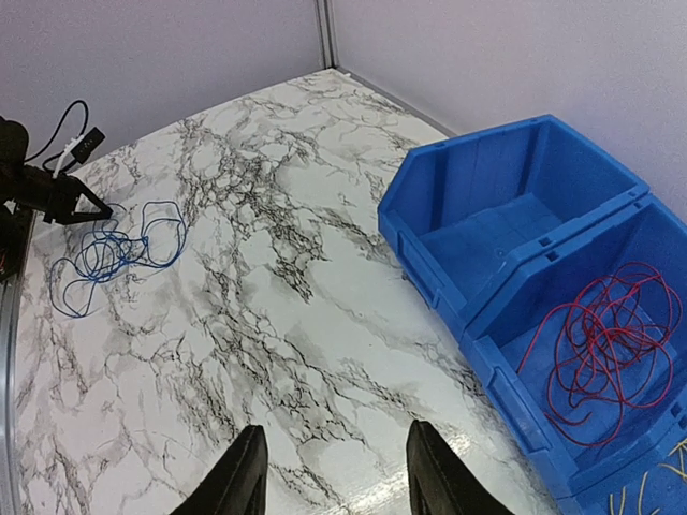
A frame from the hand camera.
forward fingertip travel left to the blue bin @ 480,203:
0.33 m
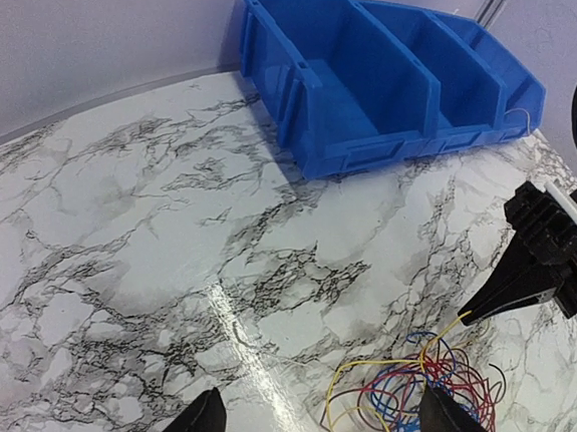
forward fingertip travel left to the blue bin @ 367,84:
0.39 m
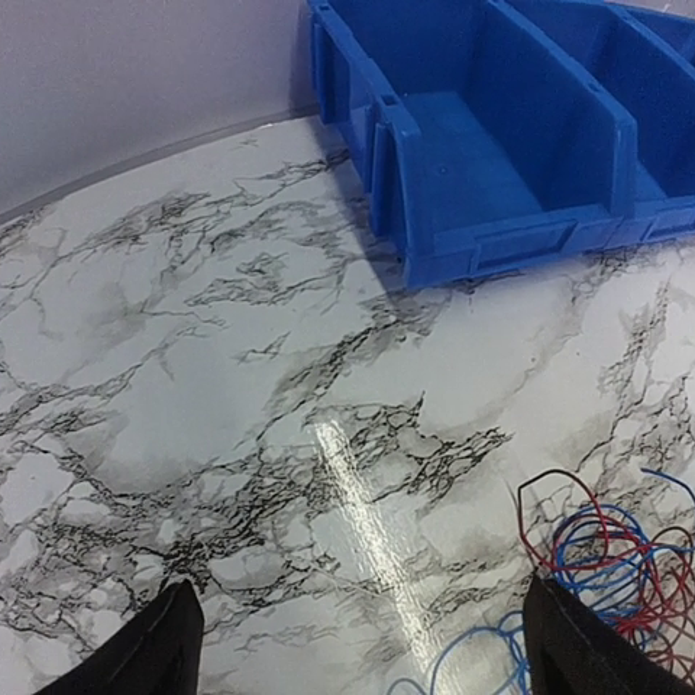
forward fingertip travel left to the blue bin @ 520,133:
0.32 m
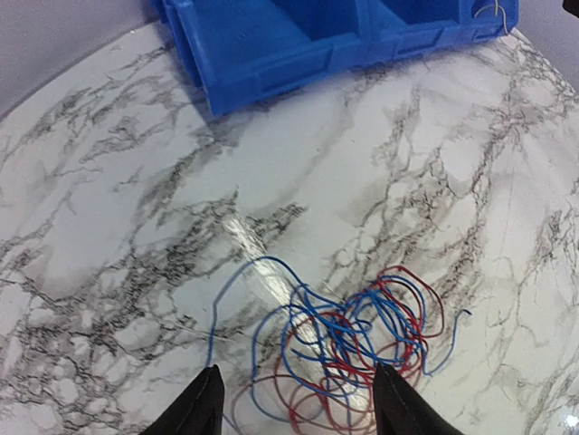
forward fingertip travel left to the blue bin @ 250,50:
0.27 m
